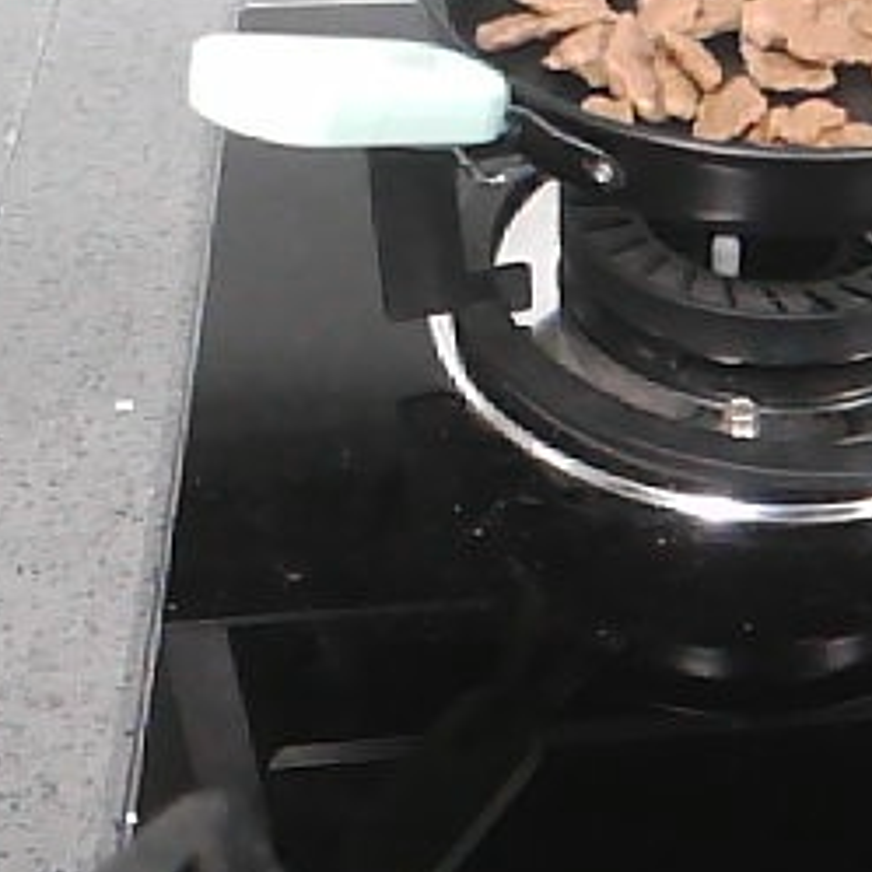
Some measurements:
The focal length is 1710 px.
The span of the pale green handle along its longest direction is 6.0 centimeters.
